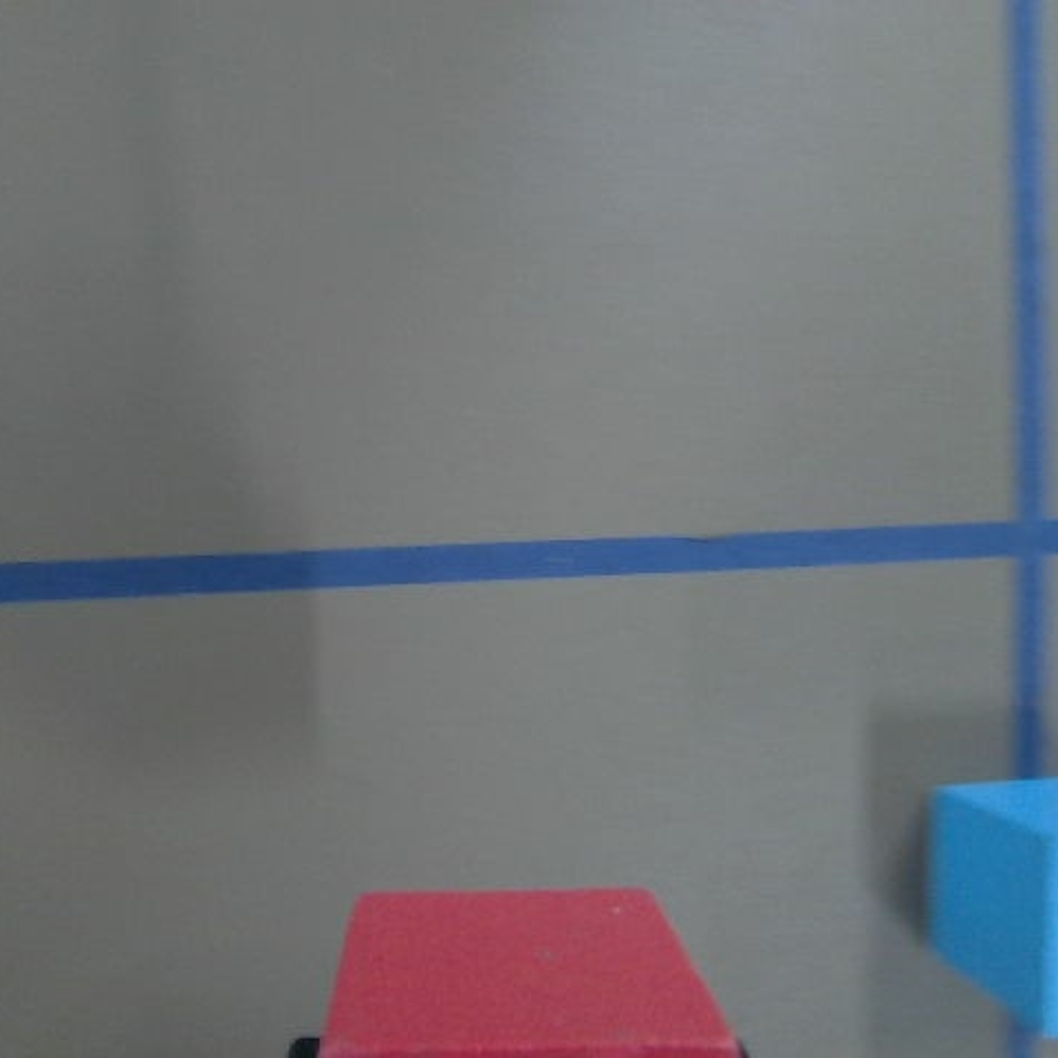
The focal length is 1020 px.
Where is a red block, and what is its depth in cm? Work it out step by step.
Location: (571, 970)
Edges: (338, 973), (697, 973)
Span in pixels = 697 - 338 = 359 px
Actual span ≈ 5.0 cm
Distance = focal length * actual span / span in pixels = 1020 * 5.0 / 359 = 14.2 cm
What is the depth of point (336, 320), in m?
0.259
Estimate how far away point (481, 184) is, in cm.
26.3
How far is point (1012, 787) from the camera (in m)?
0.281
